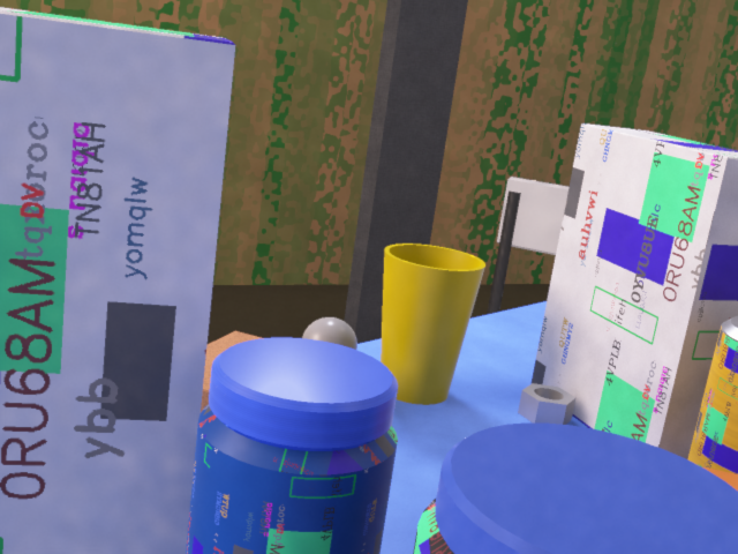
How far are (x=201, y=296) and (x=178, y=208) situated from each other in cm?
3.1

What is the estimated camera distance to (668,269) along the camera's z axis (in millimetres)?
537

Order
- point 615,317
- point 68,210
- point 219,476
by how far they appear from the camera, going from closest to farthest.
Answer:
1. point 219,476
2. point 68,210
3. point 615,317

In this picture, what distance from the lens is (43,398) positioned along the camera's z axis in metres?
0.30

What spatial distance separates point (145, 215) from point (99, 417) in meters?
0.07

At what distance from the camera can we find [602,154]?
0.60 m

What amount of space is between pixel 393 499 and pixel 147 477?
0.607 feet

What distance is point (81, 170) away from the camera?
0.941ft

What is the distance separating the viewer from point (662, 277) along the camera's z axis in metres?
0.54

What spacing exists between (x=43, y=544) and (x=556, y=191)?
175.0 cm

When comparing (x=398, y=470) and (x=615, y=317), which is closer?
(x=398, y=470)

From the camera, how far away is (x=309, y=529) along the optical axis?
258 millimetres

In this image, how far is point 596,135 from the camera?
60.5 centimetres

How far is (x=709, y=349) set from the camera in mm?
533

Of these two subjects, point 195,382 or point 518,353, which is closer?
point 195,382

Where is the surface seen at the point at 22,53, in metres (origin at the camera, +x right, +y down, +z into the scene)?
(-0.106, -0.068, 0.274)

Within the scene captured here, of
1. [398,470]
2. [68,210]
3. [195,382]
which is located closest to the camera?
[68,210]

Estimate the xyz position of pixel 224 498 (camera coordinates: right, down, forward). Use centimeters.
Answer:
(-4.2, 6.4, 26.1)

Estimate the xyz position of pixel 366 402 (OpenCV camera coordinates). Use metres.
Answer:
(-0.001, 0.036, 0.259)

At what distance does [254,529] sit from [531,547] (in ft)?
0.31

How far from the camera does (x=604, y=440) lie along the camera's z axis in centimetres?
25.2

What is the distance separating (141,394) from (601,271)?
14.59 inches

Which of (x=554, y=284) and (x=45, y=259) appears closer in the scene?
(x=45, y=259)
